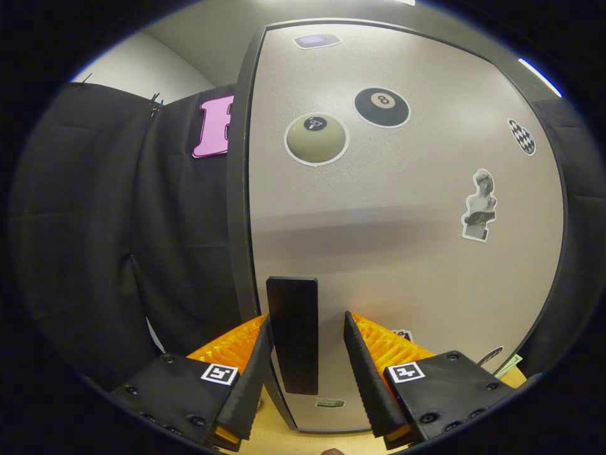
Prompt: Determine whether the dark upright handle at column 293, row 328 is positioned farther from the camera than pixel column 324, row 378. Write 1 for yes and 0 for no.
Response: 0

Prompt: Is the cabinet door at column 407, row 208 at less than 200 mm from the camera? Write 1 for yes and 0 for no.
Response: 1

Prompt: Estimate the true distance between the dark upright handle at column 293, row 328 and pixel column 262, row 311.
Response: 33 mm.

